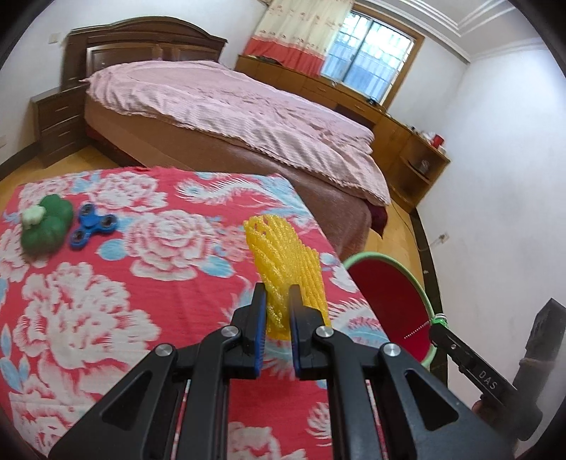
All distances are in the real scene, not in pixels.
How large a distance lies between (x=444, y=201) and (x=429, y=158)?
731mm

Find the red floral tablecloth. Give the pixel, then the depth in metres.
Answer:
[106, 283], 0.164 metres

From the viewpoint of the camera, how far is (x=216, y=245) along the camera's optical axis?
25.5 cm

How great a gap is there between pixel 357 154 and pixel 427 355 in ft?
2.58

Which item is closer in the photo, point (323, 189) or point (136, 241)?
point (136, 241)

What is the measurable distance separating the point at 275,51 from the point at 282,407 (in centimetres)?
357.8

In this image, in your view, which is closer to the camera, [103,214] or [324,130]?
[103,214]

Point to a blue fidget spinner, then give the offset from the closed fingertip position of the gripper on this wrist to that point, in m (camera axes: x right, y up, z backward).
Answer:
(93, 226), offset (-0.224, 0.044, -0.058)

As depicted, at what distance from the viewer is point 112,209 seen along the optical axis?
226 mm

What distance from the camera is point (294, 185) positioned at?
0.73m

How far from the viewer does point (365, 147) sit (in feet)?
3.83

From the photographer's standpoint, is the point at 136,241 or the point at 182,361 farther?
the point at 136,241

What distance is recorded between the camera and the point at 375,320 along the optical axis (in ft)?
0.84

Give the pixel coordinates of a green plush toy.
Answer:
(44,226)

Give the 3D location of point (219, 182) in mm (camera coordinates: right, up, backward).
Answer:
(-102, 88, -348)

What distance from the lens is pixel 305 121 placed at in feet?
3.65

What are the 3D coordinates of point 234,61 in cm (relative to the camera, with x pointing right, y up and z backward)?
(-68.9, 260.7, -245.4)

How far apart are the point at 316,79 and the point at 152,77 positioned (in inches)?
86.63

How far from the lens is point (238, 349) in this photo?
0.07 metres

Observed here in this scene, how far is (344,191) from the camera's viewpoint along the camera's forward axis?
71.8 centimetres
